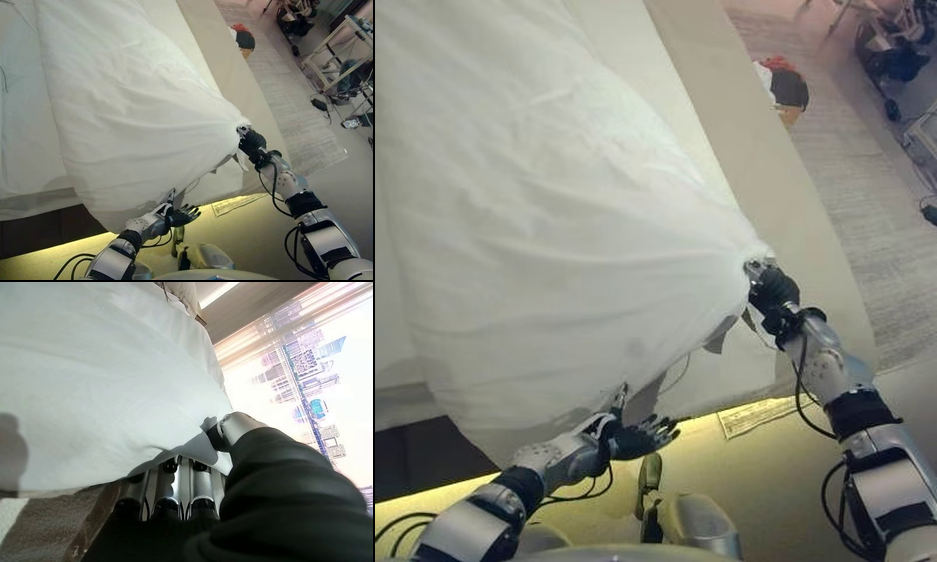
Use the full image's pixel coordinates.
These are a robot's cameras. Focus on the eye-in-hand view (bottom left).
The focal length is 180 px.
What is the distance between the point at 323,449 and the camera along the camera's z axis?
225.1 centimetres

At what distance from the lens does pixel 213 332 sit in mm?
2779
